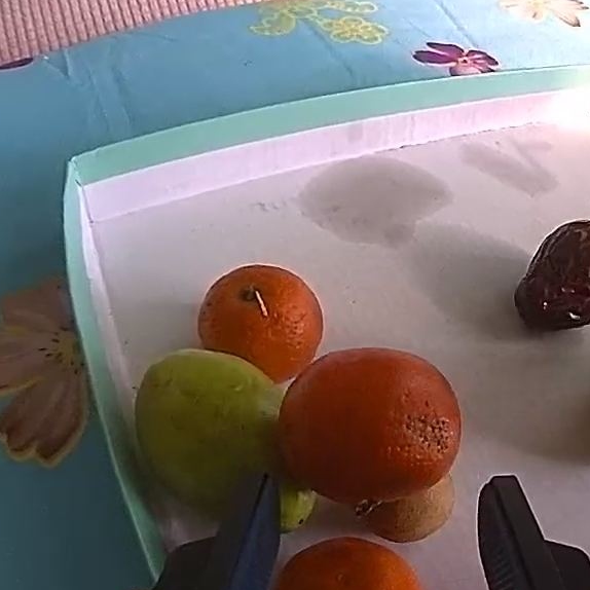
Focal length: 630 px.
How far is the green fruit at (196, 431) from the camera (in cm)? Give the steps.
True size ≈ 3.6 cm
Opposite edges: (155, 473), (258, 370)
Size in pixels = √((258 − 155)² + (473 − 370)²) = 146 px
Depth = focal length × true size / size in pixels = 630 × 3.6 / 146 = 15.5 cm
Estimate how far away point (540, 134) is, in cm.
29.3
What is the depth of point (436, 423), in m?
0.124
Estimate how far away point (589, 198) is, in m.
0.267
